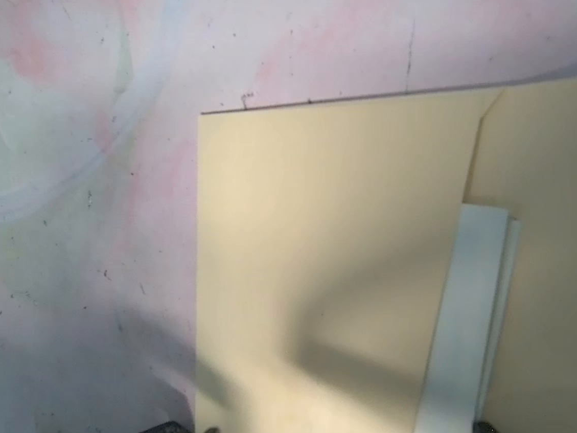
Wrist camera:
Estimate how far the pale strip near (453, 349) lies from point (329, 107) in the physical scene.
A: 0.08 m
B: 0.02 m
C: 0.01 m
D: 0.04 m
A
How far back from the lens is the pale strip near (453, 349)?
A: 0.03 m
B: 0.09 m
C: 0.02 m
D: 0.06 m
B
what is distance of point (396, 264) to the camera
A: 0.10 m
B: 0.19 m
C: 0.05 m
A
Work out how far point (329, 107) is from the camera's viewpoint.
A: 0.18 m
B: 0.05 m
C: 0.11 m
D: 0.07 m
C
